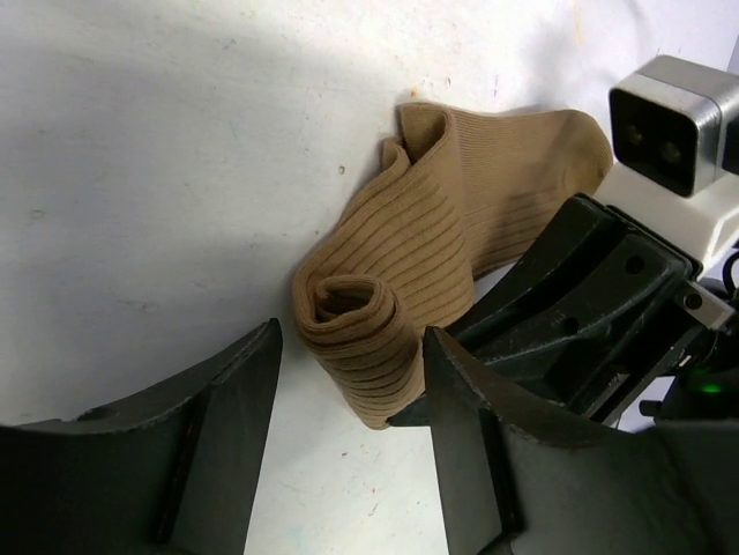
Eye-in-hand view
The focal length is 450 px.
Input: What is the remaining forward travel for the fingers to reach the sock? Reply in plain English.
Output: I'd say 4.1cm.
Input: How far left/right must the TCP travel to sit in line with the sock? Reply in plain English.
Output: Best guess: 2.9cm to the right.
